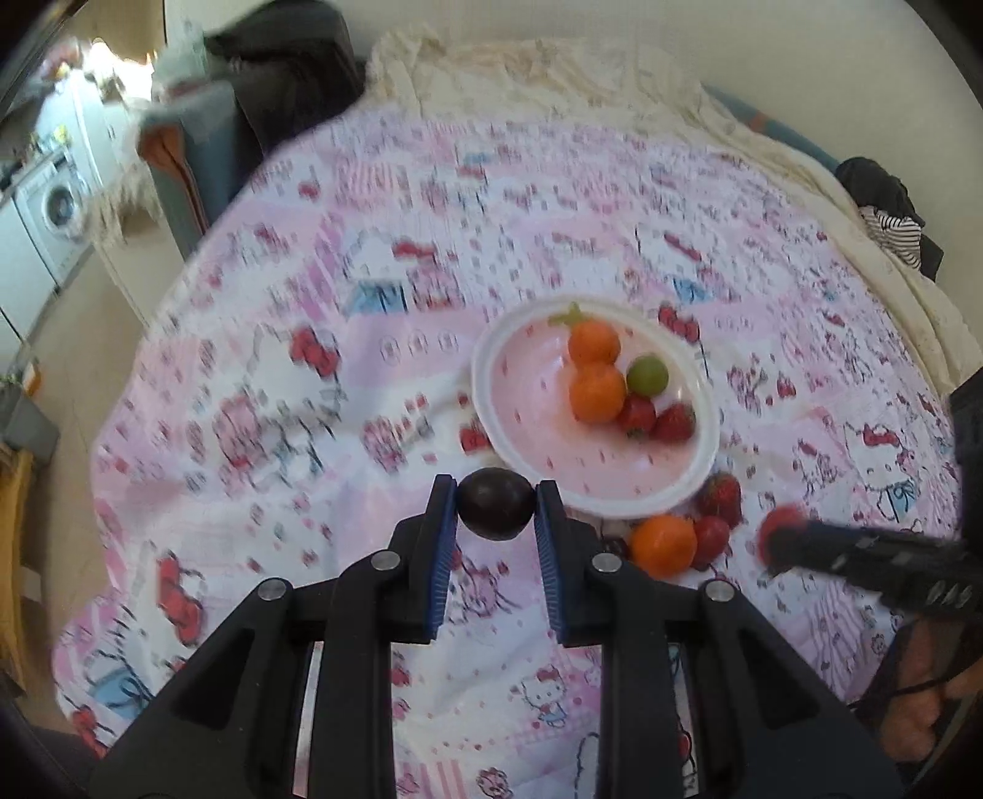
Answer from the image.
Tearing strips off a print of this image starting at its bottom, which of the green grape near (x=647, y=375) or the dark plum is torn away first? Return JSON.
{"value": "the dark plum"}

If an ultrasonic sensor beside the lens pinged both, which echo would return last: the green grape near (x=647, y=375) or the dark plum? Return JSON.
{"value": "the green grape"}

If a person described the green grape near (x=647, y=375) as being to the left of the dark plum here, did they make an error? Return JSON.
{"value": "yes"}

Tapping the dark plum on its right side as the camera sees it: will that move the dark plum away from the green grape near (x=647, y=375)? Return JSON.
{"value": "yes"}

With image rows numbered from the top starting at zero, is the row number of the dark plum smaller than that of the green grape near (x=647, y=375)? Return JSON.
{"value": "no"}

